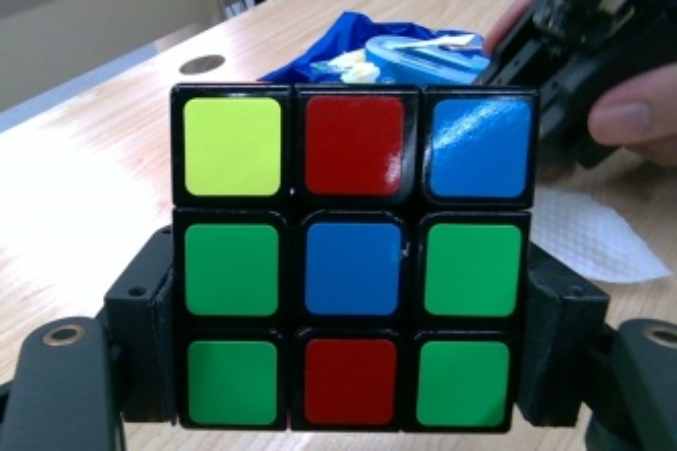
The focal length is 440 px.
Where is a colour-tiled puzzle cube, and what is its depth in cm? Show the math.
Pixel: (354, 187)
Opposite edges: (175, 255), (525, 260)
Size in the image = √((525 − 175)² + (260 − 255)²) = 350 px
Actual size ≈ 6.3 cm
Distance = focal length × actual size / size in the image = 440 × 6.3 / 350 = 7.9 cm
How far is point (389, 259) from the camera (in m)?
0.08
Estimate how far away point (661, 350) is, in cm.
6.4
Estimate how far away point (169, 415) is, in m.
0.08
